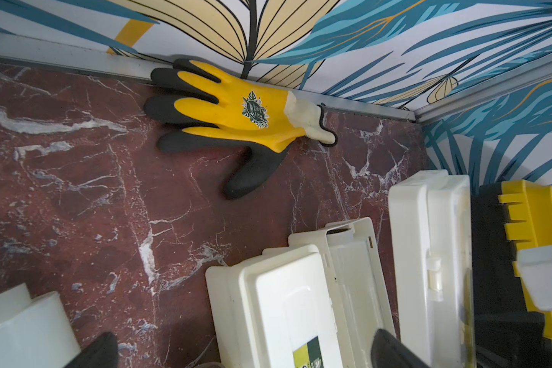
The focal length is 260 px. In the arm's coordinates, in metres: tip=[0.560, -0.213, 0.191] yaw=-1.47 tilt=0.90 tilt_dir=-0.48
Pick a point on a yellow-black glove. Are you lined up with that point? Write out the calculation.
Yellow-black glove: pixel (230, 112)
Where the gripper would land if lowered straight down: (138, 297)
Gap right in the picture: about 0.073 m
Gap up in the picture: about 0.178 m
Picture right, in the arm's axes = (cos(yaw), sin(yaw)) = (cos(-1.47), sin(-1.47)) = (0.101, -0.995)
Picture up, in the arm's axes = (-sin(yaw), cos(yaw)) = (0.995, 0.101)
Move = gap right * picture right + gap up * picture up = 0.073 * (0.101, -0.995) + 0.178 * (0.995, 0.101) = (0.184, -0.055) m
Target = tip + move = (0.560, -0.213) + (0.184, -0.055) = (0.744, -0.268) m
Length of the move = sqrt(0.184^2 + (-0.055)^2) = 0.192 m
Lined up (within 0.02 m)? 0.192 >= 0.02, so no
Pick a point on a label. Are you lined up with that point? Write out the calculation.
Label: pixel (307, 356)
Where the gripper would land if lowered straight down: (138, 297)
Gap right in the picture: about 0.110 m
Gap up in the picture: about -0.040 m
Picture right, in the arm's axes = (cos(yaw), sin(yaw)) = (cos(-1.47), sin(-1.47)) = (0.101, -0.995)
Picture up, in the arm's axes = (-sin(yaw), cos(yaw)) = (0.995, 0.101)
Move = gap right * picture right + gap up * picture up = 0.110 * (0.101, -0.995) + (-0.040) * (0.995, 0.101) = (-0.029, -0.113) m
Target = tip + move = (0.560, -0.213) + (-0.029, -0.113) = (0.531, -0.326) m
Length of the move = sqrt((-0.029)^2 + (-0.113)^2) = 0.117 m
Lined up (within 0.02 m)? 0.117 >= 0.02, so no
